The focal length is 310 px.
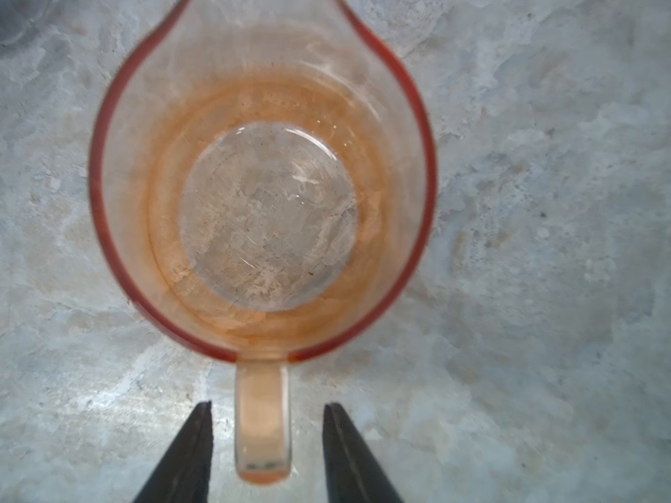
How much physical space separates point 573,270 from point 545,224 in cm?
2.4

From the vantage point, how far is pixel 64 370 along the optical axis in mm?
131

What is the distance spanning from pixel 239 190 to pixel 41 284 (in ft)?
0.35

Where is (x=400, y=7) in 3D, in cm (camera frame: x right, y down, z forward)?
(3.0, -11.3, 16.2)

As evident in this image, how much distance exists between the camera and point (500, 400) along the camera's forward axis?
0.567ft

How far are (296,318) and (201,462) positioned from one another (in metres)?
0.08

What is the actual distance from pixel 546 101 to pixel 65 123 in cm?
23.7

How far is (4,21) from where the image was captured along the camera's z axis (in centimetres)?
10.7

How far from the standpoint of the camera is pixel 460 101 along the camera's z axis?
169 millimetres

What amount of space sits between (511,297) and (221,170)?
0.15 meters

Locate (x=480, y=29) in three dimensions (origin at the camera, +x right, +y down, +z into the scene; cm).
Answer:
(6.9, -10.2, 17.0)

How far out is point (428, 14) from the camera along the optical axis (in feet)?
0.54

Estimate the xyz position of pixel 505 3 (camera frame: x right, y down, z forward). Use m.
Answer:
(0.080, -0.115, 0.173)

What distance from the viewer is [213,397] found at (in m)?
0.14

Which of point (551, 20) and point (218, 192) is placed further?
point (551, 20)

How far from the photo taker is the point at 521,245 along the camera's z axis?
0.17 m

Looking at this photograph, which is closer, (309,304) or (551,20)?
(309,304)

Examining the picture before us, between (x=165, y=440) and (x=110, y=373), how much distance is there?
0.133 feet

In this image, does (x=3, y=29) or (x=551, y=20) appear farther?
(x=551, y=20)

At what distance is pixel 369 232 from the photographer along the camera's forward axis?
6.26 inches

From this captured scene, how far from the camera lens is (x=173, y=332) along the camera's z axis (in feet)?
0.45
